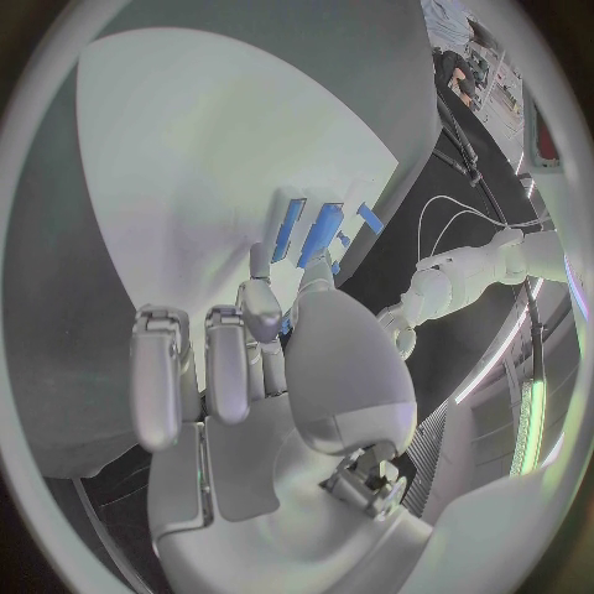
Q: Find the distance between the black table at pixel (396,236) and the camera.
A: Somewhere near 62.6 cm.
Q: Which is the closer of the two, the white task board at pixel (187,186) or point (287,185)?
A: The white task board at pixel (187,186) is closer.
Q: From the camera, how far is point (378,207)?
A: Depth: 32.7 cm.
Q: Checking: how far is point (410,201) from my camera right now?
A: Point (410,201) sits about 52.5 cm away.
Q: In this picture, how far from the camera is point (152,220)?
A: 6.2 cm or so.
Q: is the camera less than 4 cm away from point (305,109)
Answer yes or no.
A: No
